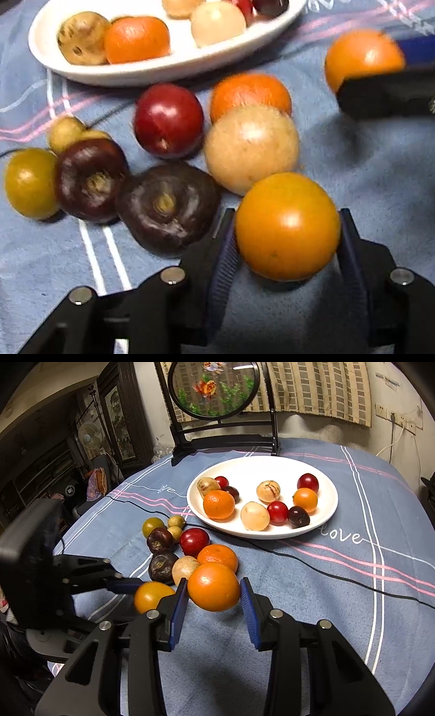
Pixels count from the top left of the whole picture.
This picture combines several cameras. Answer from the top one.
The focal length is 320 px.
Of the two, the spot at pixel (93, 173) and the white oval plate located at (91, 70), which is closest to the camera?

spot at pixel (93, 173)

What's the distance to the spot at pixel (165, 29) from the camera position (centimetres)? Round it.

19

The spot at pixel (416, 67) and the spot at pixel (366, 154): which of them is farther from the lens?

spot at pixel (366, 154)

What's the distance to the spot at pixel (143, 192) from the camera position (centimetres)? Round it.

14

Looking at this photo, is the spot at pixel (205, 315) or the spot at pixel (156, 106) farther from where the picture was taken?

spot at pixel (156, 106)

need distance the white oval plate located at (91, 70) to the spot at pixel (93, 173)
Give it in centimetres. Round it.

7

